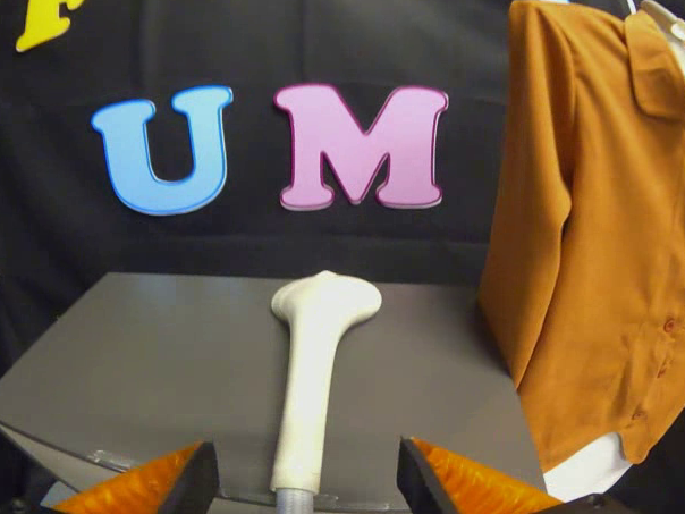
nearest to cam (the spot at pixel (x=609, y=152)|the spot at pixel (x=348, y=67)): spot at pixel (x=609, y=152)
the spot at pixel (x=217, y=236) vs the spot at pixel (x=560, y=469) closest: spot at pixel (x=560, y=469)
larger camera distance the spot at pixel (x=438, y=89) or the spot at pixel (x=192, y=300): spot at pixel (x=438, y=89)
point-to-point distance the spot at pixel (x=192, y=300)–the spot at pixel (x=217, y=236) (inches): 15.9
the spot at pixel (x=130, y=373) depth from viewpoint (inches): 11.8
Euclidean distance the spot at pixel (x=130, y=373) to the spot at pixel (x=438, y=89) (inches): 31.8
